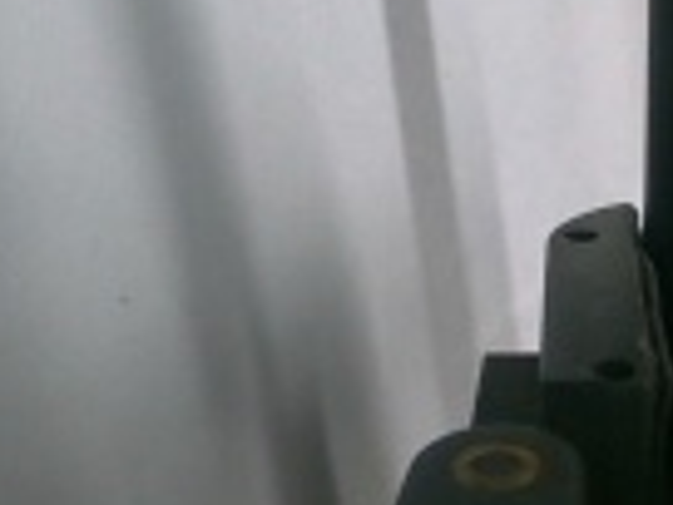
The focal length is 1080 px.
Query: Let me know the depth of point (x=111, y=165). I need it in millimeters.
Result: 91 mm
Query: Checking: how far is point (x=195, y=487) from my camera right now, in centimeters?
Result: 9.5 cm
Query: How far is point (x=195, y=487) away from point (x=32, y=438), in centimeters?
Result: 1.6 cm
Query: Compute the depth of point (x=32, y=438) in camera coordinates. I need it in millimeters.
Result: 85 mm
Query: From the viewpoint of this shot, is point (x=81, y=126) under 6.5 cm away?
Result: No
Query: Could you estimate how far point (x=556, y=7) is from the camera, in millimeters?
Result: 142 mm
